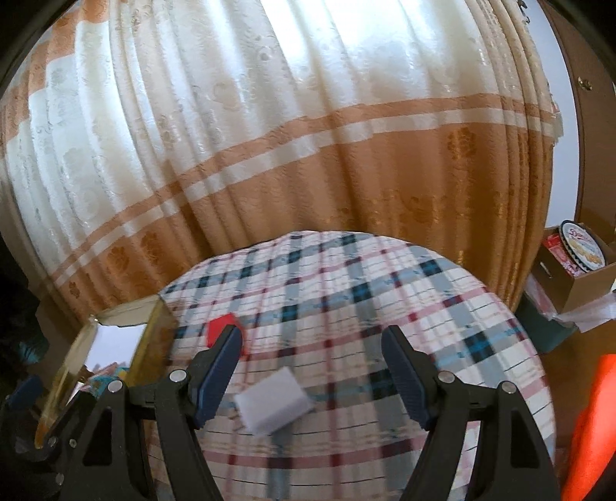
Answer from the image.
Which has the larger depth value, the spot at (499, 155) or the spot at (145, 200)? The spot at (145, 200)
How far does the camera sit from the spot at (304, 178)? About 37.2 centimetres
Out of the spot at (236, 430) and the spot at (402, 76), which is closer in? The spot at (236, 430)
For the spot at (165, 229) and the spot at (226, 189), which is farther from the camera? The spot at (165, 229)
